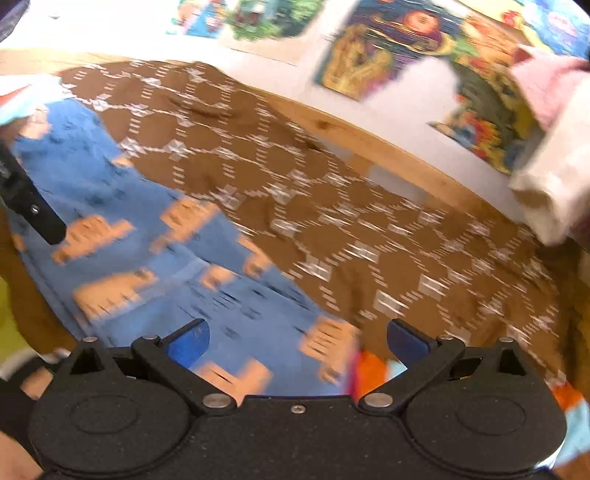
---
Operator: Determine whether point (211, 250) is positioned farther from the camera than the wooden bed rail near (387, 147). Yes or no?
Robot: no
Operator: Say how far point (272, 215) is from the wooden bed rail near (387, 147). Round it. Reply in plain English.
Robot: Around 0.32 metres, point to point.
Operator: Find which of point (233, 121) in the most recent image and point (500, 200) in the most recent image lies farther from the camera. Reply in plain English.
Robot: Point (500, 200) in the most recent image is deeper.
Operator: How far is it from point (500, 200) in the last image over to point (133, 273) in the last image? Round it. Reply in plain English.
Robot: The distance is about 0.74 metres.
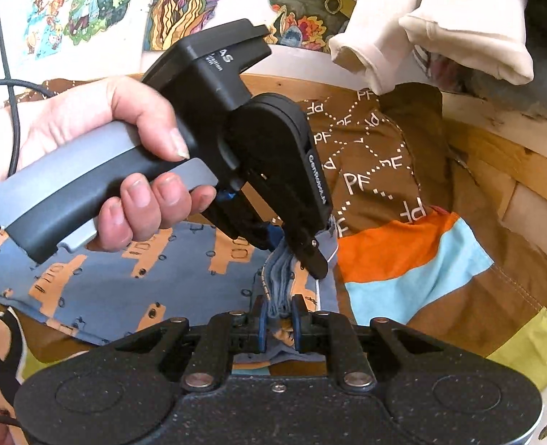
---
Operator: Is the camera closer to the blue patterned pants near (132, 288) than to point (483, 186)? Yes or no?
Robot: yes
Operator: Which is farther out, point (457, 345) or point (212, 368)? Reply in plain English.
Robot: That would be point (457, 345).
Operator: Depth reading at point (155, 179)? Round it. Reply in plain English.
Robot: Maybe 0.12 metres.
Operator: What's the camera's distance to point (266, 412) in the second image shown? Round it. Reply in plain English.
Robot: Its depth is about 0.04 metres.
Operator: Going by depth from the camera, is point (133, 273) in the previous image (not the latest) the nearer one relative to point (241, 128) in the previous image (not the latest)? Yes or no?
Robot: yes
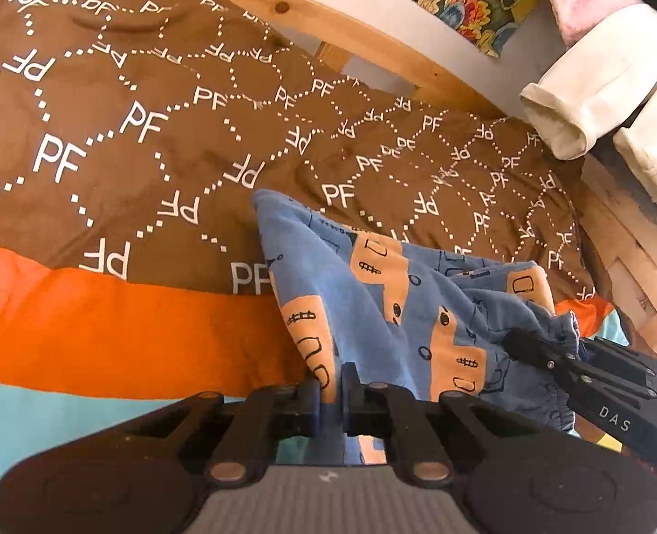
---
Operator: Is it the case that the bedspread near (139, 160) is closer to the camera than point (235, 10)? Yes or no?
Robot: yes
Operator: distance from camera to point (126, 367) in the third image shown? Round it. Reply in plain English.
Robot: Its depth is about 0.15 metres.
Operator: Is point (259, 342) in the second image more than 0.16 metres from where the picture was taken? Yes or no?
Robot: no
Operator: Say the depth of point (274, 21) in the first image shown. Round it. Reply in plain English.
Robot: That's 0.53 metres.
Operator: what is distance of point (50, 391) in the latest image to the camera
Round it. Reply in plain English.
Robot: Its depth is about 0.11 metres.
